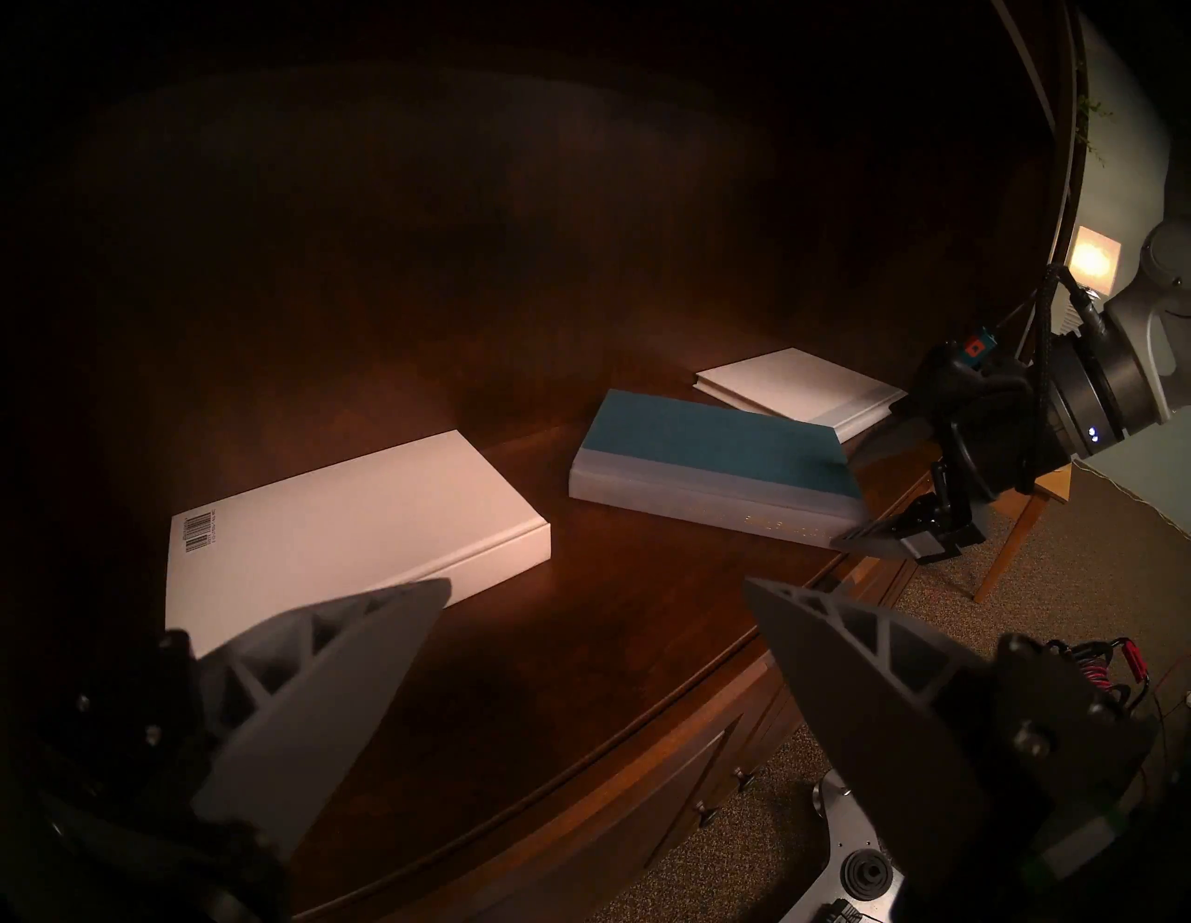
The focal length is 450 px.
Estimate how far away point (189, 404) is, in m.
0.27
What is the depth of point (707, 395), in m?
0.57
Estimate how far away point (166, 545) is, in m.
0.28
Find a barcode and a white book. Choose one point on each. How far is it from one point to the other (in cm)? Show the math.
Barcode: at (200, 527), depth ≈ 27.9 cm
White book: at (415, 511), depth ≈ 30.9 cm
Gap across the image ≈ 15.4 cm
Depth gap = 30.9 - 27.9 = 3.0 cm
Straight-line distance = sqrt(gap across the image^2 + depth gap^2) = sqrt(15.4^2 + 3.0^2) = 15.7 cm
